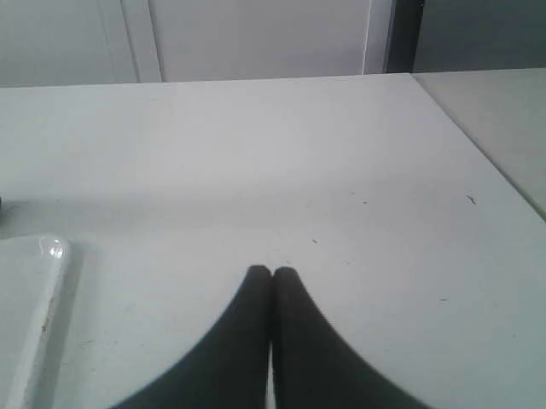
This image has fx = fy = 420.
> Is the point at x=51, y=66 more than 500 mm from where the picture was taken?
Yes.
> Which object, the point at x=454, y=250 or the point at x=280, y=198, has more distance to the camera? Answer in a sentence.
Comparing how far the point at x=454, y=250 and the point at x=280, y=198 are from the camera, the farther is the point at x=280, y=198.
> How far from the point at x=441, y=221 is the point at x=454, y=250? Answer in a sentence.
A straight line from the point at x=454, y=250 to the point at x=441, y=221 would be 38 mm long.
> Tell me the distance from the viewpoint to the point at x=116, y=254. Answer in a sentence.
In this image, the depth of the point at x=116, y=254 is roughly 371 mm.
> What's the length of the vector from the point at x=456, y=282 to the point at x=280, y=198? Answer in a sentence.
In the real scene, the point at x=456, y=282 and the point at x=280, y=198 are separated by 179 mm, point to point.
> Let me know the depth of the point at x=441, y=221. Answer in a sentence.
The estimated depth of the point at x=441, y=221 from the camera is 389 mm.
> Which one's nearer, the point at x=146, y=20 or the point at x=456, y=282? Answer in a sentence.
Comparing the point at x=146, y=20 and the point at x=456, y=282, the smaller distance from the camera belongs to the point at x=456, y=282.
